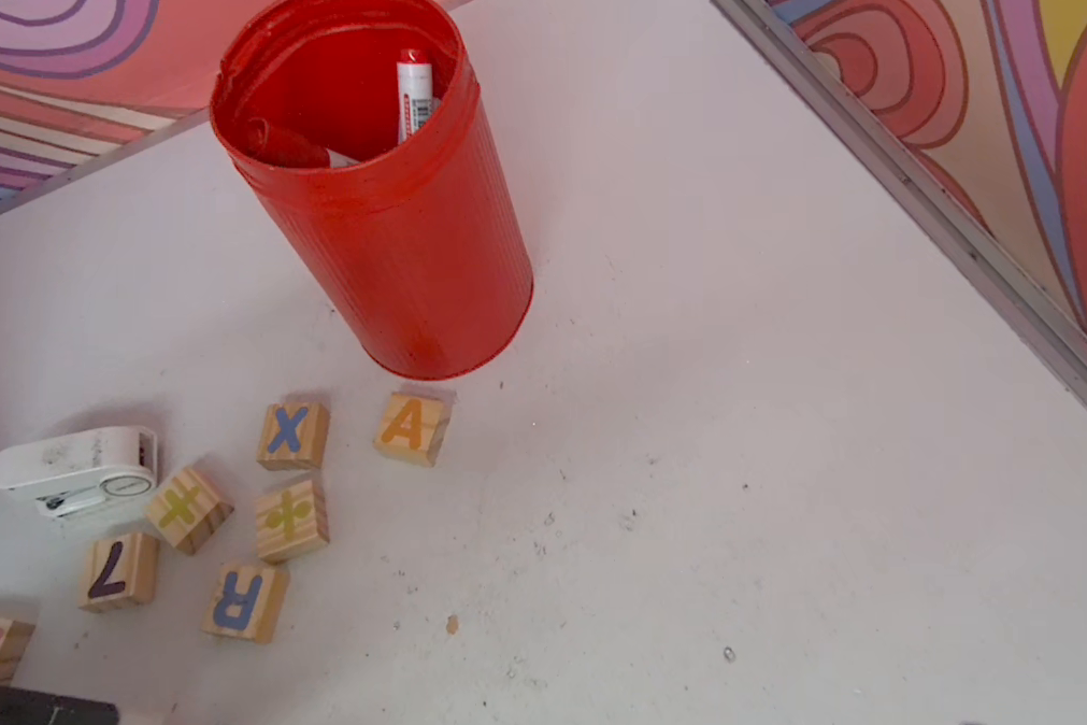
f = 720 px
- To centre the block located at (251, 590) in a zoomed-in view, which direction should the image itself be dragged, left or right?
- Right
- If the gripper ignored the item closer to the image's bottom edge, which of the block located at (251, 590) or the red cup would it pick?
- The red cup
